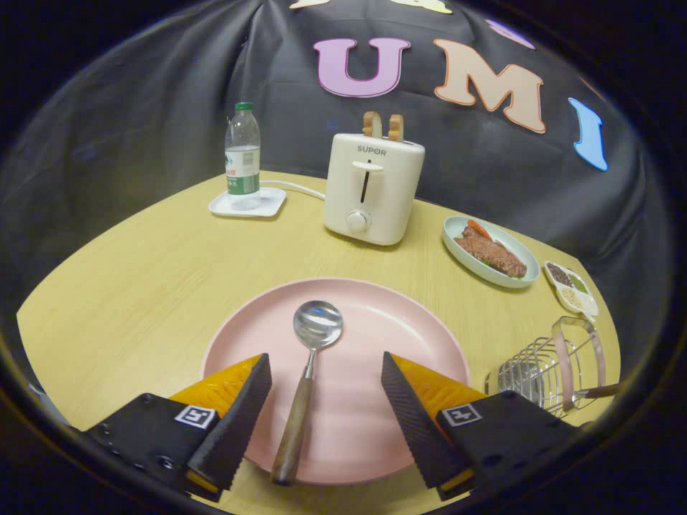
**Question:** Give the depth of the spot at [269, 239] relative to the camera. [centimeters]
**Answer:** 34.6 centimeters

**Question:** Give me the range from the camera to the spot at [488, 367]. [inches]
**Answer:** 7.6 inches

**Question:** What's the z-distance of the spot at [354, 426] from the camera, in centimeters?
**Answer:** 13.4 centimeters

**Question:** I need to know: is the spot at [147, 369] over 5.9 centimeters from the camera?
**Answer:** yes

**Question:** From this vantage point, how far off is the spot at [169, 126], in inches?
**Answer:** 21.2 inches

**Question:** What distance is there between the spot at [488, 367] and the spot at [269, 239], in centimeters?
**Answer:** 35.7 centimeters

